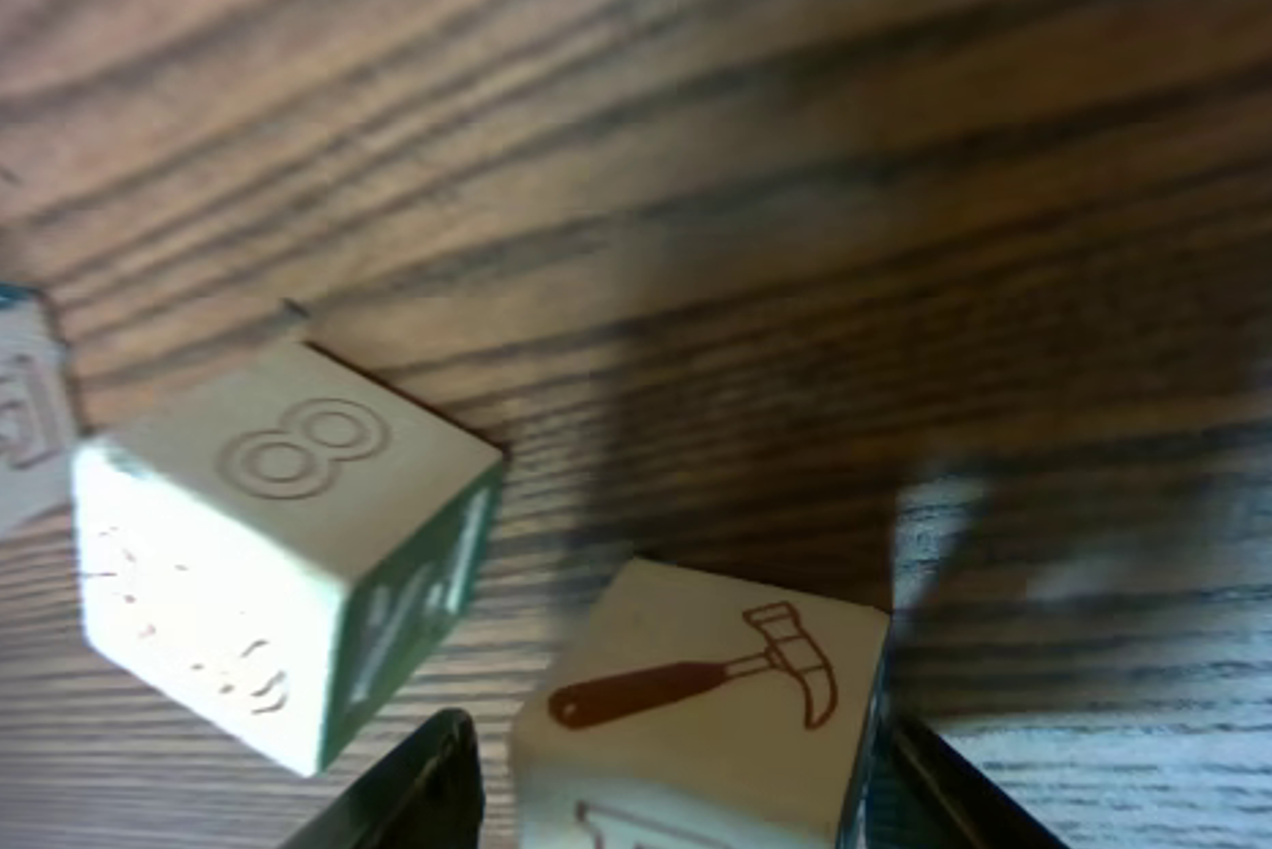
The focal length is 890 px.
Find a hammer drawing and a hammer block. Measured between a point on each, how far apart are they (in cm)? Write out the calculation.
Hammer drawing: pixel (588, 702), depth ≈ 8.2 cm
Hammer block: pixel (691, 727), depth ≈ 8.0 cm
Difference in the image plane ≈ 1.0 cm
Depth difference = 8.2 − 8.0 = 0.2 cm
Total distance = √(difference in the image plane² + depth difference²) = √(1.0² + 0.2²) = 1.0 cm
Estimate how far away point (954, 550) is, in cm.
8.9
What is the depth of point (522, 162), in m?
0.088
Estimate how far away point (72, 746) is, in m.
0.178
